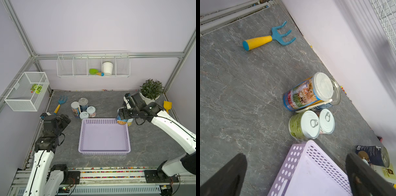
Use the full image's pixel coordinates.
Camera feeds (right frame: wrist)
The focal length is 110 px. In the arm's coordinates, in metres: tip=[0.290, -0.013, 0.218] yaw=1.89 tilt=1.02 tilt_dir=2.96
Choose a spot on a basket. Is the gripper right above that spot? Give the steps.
Basket: pixel (305, 169)
Spot straight below the gripper: (237, 149)
Error right in the image ~ 0.198 m
Error up in the image ~ -0.059 m
Image right, in the arm's axes = (cos(yaw), sin(yaw)) = (cos(1.89), sin(1.89)) = (-0.314, 0.949)
Image up, in the arm's axes = (-sin(yaw), cos(yaw)) = (-0.949, -0.314)
Move = error right * image right + error up * image up = 0.198 * (-0.314, 0.949) + (-0.059) * (-0.949, -0.314) = (-0.006, 0.206) m
New position = tip + move = (0.290, -0.013) + (-0.006, 0.206) = (0.284, 0.193) m
Length of the move = sqrt((-0.006)**2 + 0.206**2) = 0.206 m
Lined up (within 0.02 m)? 0.206 >= 0.02, so no
